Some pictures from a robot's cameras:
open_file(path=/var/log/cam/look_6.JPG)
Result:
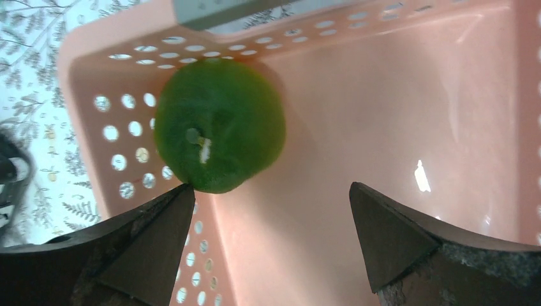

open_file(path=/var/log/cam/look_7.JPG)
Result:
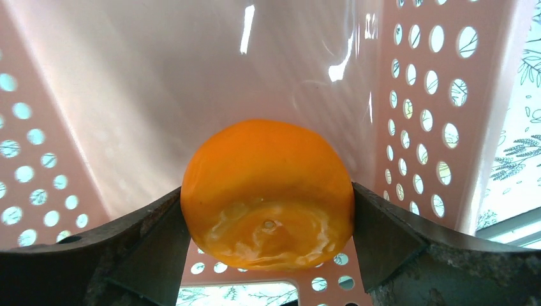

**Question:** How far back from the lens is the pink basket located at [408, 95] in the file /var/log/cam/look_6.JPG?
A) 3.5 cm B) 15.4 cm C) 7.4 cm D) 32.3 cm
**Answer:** B) 15.4 cm

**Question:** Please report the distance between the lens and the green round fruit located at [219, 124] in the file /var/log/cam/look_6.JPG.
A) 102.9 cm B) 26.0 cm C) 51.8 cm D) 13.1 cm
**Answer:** D) 13.1 cm

